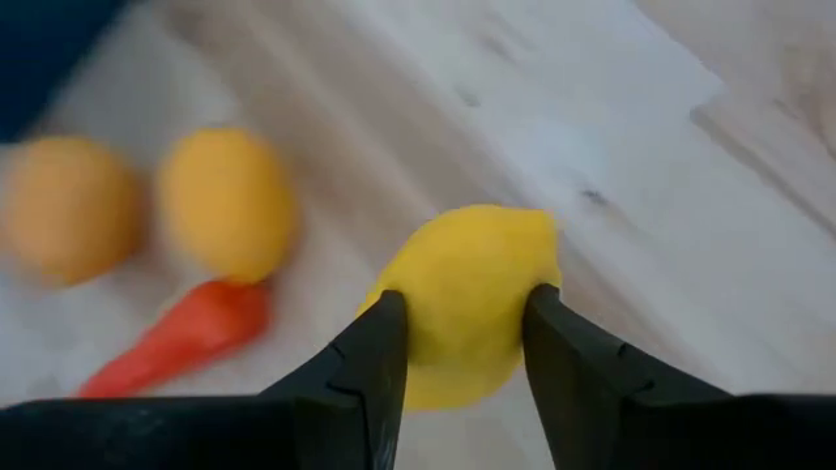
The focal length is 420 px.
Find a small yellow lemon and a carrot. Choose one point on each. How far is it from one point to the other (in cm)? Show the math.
Small yellow lemon: pixel (227, 201), depth ≈ 18.6 cm
Carrot: pixel (218, 319), depth ≈ 19.5 cm
Difference across the image ≈ 5.4 cm
Depth difference = 19.5 − 18.6 = 0.9 cm
Distance = √(difference across the image² + depth difference²) = √(5.4² + 0.9²) = 5.5 cm
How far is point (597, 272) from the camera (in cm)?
19.1
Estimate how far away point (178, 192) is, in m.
0.191
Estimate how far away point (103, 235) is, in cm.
22.1
